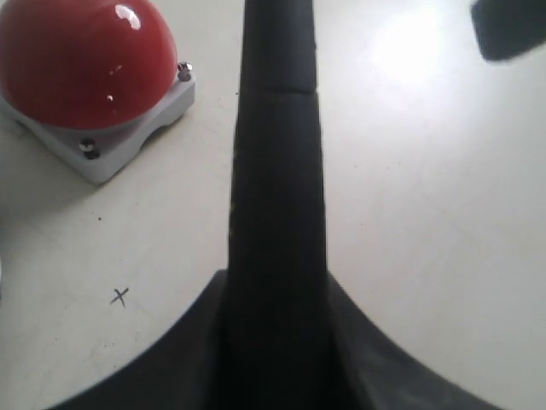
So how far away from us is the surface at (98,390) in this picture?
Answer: 6.1cm from the camera.
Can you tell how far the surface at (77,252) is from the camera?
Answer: It's about 21.5cm away.
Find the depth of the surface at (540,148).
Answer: The surface at (540,148) sits about 32.6cm away.
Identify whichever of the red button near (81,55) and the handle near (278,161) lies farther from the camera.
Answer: The red button is more distant.
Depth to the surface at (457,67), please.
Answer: Somewhere near 34.8cm.
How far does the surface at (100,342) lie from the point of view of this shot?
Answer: The camera is 19.8cm from the surface at (100,342).
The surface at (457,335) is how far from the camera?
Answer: Roughly 24.0cm.
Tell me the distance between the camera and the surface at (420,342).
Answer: 23.3cm or so.
